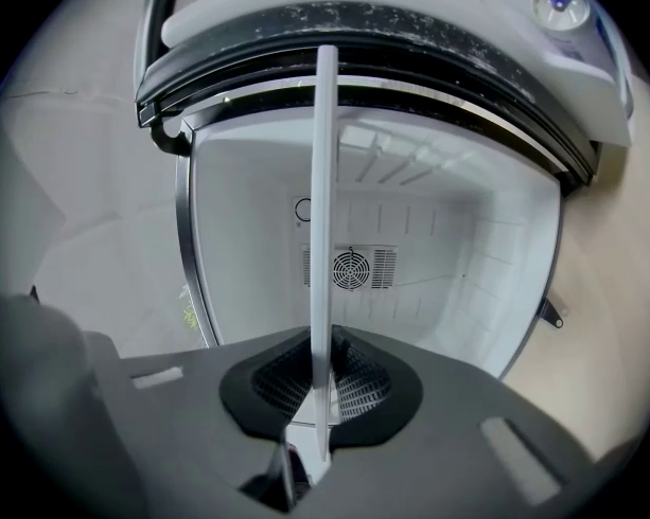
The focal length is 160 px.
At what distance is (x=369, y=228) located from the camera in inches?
11.93

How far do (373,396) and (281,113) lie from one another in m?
0.175

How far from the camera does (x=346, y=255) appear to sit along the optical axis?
1.057 ft

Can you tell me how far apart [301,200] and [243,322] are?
240 millimetres

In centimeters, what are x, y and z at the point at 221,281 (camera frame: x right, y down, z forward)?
(-11.1, 2.4, 15.5)

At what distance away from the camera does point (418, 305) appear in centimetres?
33.8

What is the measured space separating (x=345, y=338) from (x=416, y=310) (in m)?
0.339

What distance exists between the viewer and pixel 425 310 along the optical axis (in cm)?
33.9

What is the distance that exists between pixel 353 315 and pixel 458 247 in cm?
28.0

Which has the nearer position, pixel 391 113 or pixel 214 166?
pixel 391 113

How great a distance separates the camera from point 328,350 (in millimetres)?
87

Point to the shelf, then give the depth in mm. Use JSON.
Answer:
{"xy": [327, 178], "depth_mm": 72}

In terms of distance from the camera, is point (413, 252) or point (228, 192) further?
point (413, 252)

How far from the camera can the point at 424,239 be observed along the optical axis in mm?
295

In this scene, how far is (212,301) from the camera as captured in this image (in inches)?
5.53

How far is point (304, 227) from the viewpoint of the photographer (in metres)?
0.324

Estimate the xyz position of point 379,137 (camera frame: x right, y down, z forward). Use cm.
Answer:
(4.5, -10.2, 10.9)

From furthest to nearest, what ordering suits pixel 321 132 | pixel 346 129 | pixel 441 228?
pixel 441 228 > pixel 346 129 > pixel 321 132
